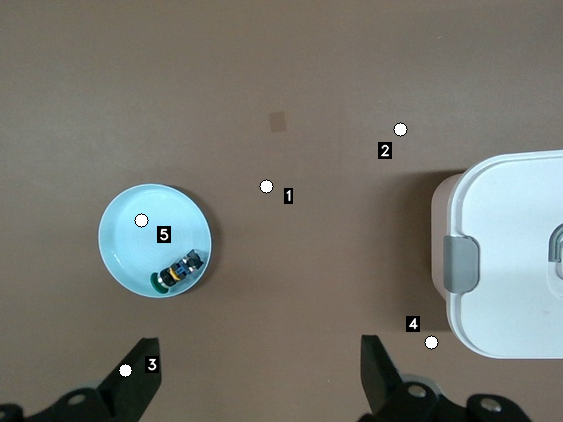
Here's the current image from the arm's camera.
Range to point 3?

12.1 cm.

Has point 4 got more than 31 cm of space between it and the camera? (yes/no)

Yes.

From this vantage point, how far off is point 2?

51.2 cm.

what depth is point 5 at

55.6 cm.

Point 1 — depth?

53.7 cm.

